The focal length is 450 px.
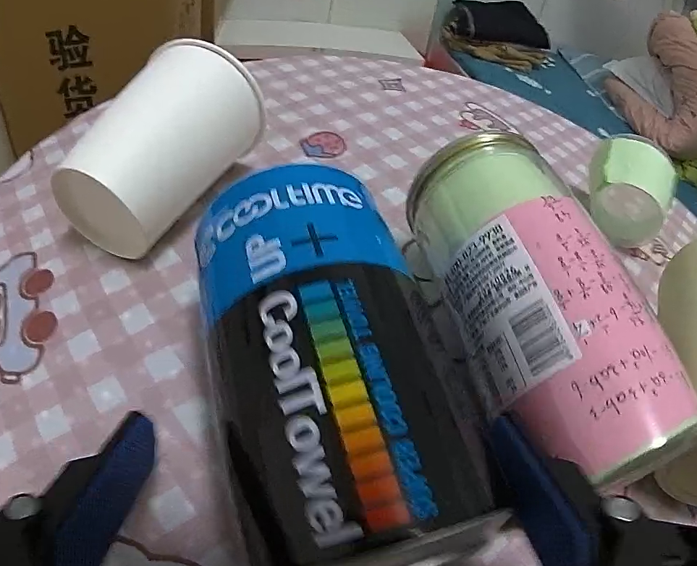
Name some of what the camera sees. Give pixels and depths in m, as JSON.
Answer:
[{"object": "CoolTowel can", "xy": [320, 369], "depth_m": 0.089}]

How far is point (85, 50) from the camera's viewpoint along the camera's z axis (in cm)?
69.8

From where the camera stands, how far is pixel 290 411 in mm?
85

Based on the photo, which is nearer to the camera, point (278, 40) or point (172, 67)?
point (172, 67)

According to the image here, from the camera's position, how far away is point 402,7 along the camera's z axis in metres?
1.369

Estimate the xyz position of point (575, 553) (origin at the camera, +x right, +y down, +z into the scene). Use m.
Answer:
(0.044, 0.051, 0.065)

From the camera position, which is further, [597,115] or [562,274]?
[597,115]

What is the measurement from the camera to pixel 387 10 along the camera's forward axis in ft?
4.517

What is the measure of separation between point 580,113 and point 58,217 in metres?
1.369

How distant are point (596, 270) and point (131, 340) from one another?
162 mm

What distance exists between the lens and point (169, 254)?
0.184m

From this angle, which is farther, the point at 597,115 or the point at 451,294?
the point at 597,115

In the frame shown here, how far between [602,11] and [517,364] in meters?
1.963

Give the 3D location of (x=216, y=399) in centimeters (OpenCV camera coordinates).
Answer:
(-3.2, 2.8, 10.2)

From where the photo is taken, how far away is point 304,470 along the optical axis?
7.8 cm

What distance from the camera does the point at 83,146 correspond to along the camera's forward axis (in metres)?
0.146

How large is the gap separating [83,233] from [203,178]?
0.198 ft

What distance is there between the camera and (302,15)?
1.353 metres
